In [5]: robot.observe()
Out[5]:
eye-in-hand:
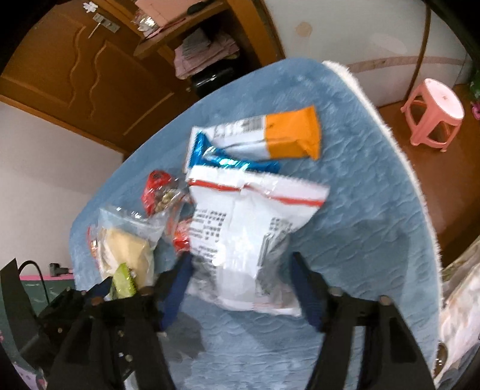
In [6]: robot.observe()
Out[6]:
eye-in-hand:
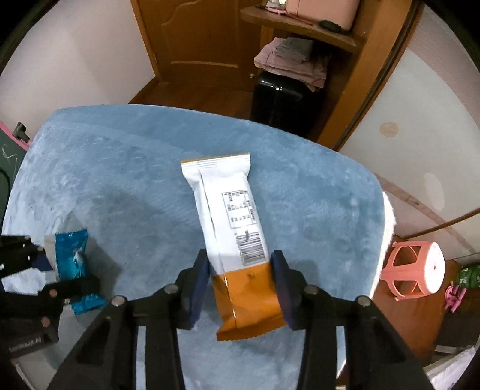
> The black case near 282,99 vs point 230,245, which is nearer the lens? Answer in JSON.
{"estimate": "point 230,245"}
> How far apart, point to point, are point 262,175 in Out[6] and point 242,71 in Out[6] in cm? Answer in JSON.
{"estimate_cm": 116}
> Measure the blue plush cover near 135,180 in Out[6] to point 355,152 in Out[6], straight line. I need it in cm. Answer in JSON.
{"estimate_cm": 58}
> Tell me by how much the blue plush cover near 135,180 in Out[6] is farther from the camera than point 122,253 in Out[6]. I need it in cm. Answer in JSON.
{"estimate_cm": 2}
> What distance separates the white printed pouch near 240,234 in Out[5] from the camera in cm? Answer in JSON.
{"estimate_cm": 10}
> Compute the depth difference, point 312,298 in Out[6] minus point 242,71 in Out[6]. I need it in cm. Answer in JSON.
{"estimate_cm": -87}
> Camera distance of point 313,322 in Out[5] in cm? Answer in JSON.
{"estimate_cm": 7}
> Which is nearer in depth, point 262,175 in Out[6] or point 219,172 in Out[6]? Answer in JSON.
{"estimate": "point 219,172 in Out[6]"}
